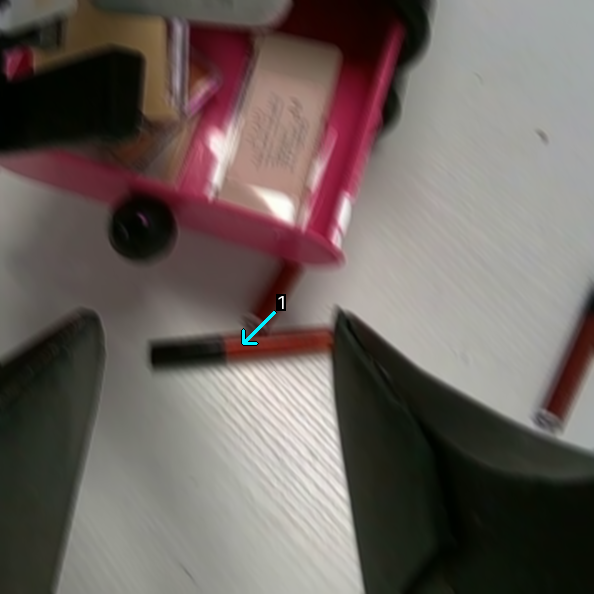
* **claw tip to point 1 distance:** 191 mm.
